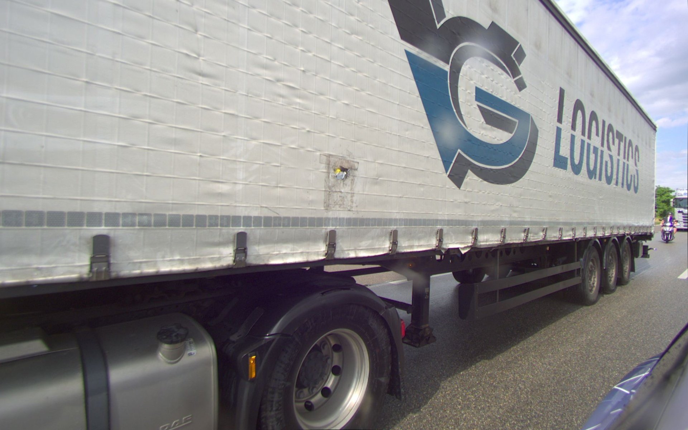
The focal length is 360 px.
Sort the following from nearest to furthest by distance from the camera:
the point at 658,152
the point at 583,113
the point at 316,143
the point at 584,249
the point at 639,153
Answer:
the point at 316,143 → the point at 583,113 → the point at 584,249 → the point at 639,153 → the point at 658,152

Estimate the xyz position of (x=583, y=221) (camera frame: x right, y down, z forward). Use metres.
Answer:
(3.66, 0.15, 5.33)

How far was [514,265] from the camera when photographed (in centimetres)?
687

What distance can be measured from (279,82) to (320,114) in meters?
0.24

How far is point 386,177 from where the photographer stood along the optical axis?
235cm

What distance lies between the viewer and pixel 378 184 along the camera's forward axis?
2129 millimetres

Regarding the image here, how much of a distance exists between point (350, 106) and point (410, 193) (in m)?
0.85

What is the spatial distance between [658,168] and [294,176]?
1173 centimetres

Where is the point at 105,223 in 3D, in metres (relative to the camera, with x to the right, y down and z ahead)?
(-0.82, 0.04, 1.25)

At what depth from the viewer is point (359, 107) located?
2000 mm

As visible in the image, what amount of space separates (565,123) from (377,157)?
3636mm

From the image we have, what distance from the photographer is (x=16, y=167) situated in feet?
3.67

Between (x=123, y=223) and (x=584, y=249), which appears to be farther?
(x=584, y=249)

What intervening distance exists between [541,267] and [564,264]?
402mm

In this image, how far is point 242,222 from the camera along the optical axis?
159 cm

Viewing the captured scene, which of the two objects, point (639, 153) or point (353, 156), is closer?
point (353, 156)

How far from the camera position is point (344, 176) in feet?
6.28

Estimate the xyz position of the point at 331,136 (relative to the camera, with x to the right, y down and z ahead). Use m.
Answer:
(-0.04, -0.37, 1.87)

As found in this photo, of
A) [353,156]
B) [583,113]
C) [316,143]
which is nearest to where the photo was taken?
[316,143]

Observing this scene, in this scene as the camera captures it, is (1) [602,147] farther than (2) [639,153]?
No

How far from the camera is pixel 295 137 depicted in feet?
5.57

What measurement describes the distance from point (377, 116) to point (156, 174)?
4.14 ft

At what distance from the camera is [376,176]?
85.8 inches
